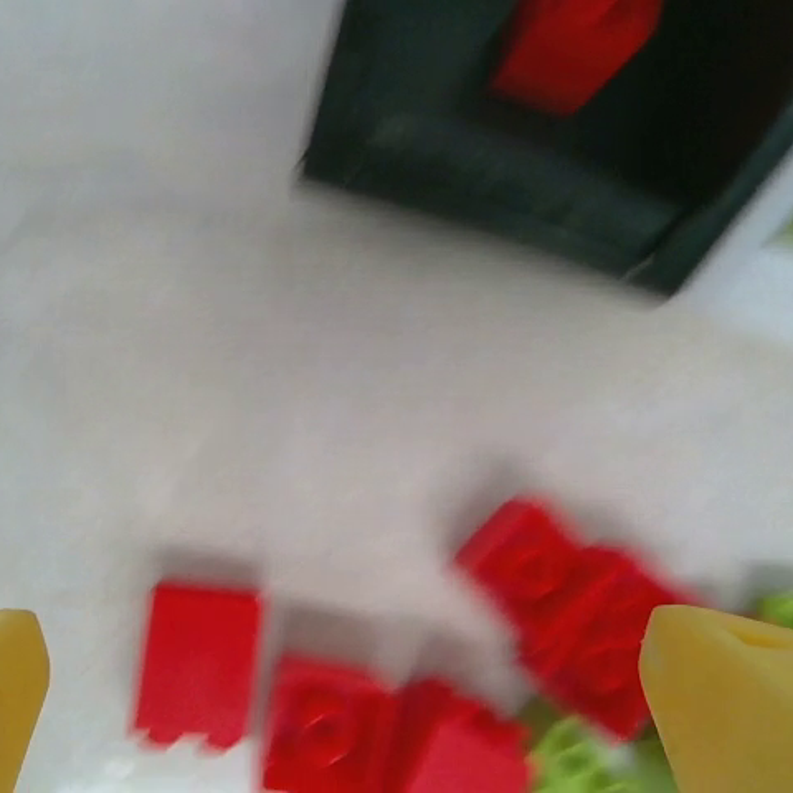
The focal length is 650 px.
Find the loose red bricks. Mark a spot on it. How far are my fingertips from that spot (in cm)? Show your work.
Where the fingertips would meet: pixel (342, 644), depth ≈ 9.3 cm
Loose red bricks: pixel (199, 661), depth ≈ 17.4 cm
Ahead = object depth - fingertip depth = 17.4 - 9.3 = 8.1 cm
Right of the fingertips ≈ -3.8 cm
Down from the fingertips ≈ 3.6 cm
Total distance = √(ahead² + right² + down²) = √(8.1² + (-3.8)² + 3.6²) = 9.6 cm
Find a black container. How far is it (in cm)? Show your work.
Position in the image: (512, 182)
Edges: (309, 147), (792, 147)
Size in pixels = 792 - 309 = 483 px
Real size ≈ 12.4 cm
Depth = focal length · real size / size in pixels = 650 · 12.4 / 483 = 16.7 cm
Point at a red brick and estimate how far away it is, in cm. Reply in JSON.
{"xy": [575, 47], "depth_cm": 19.1}
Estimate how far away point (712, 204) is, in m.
0.177
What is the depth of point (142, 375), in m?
0.196
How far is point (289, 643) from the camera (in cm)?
19.3
